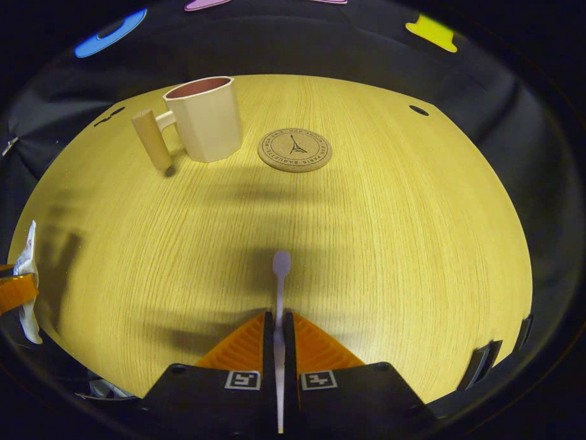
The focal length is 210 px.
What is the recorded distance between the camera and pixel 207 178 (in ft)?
0.695

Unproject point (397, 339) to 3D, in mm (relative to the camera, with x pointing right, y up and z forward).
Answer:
(94, -113, 132)

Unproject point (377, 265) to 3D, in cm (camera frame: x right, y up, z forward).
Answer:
(7.6, -4.4, 16.8)

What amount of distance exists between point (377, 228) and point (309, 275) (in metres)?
0.085

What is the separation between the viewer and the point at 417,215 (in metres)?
0.200

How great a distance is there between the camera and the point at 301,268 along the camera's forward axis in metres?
0.164

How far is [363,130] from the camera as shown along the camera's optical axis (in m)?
0.280

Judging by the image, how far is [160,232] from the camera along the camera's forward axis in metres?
0.174

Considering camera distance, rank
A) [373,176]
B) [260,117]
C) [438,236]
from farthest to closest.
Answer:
[260,117] → [373,176] → [438,236]

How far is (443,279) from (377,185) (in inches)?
5.40

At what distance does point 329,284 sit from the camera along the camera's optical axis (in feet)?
0.517

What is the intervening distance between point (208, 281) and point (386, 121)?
1.277 ft

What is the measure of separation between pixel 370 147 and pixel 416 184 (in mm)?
84

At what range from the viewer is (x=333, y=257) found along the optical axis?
0.170 metres

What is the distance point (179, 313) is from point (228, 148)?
205mm

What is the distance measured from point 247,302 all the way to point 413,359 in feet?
0.544

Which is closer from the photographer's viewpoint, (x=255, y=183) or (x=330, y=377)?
(x=330, y=377)

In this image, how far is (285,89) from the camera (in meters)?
0.358

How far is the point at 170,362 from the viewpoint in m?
0.109

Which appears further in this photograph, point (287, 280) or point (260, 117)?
point (260, 117)

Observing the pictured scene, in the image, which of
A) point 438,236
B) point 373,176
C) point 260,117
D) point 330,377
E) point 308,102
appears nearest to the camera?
point 330,377

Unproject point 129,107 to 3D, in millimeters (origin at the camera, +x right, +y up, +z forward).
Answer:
(-441, 376, 349)

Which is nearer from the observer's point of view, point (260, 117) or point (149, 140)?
point (149, 140)
